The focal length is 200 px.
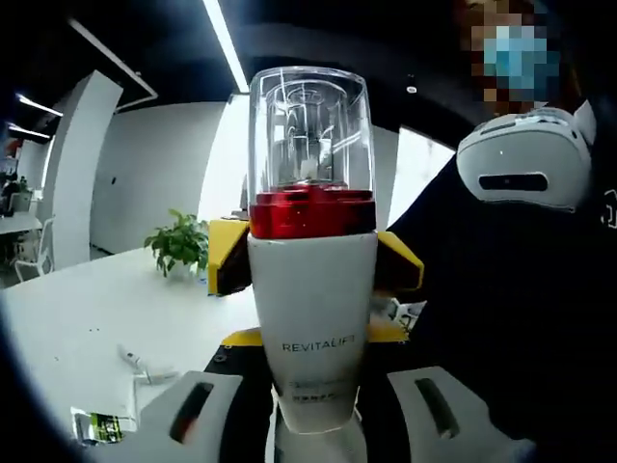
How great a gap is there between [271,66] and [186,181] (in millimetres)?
1838

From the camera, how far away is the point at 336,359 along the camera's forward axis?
0.06 meters

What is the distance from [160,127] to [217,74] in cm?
116.2

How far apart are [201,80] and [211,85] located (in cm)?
19.4

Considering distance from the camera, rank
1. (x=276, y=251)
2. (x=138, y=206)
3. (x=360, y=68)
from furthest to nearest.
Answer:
(x=138, y=206) > (x=360, y=68) > (x=276, y=251)

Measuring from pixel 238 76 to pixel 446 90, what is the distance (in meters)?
2.43

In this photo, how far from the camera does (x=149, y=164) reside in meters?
2.14

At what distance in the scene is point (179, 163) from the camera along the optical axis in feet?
7.29

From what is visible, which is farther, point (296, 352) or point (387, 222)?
point (387, 222)

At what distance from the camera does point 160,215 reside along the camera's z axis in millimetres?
2214

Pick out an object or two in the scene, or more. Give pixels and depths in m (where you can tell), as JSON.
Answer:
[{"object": "clear hard cap", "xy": [310, 135]}, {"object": "white table", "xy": [87, 309]}, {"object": "small green printed sachet", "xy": [96, 424]}, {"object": "green potted plant", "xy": [178, 246], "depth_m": 0.827}]

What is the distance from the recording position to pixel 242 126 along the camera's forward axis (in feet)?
7.67

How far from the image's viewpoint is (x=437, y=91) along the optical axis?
5.568ft

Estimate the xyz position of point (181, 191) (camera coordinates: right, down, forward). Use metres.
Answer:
(-1.715, -0.522, 2.249)

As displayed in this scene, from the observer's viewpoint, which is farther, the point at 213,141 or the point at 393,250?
the point at 213,141

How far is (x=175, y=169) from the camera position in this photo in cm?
221.8

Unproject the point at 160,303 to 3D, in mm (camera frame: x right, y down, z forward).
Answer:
(-619, 294, 623)

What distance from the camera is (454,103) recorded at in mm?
1772
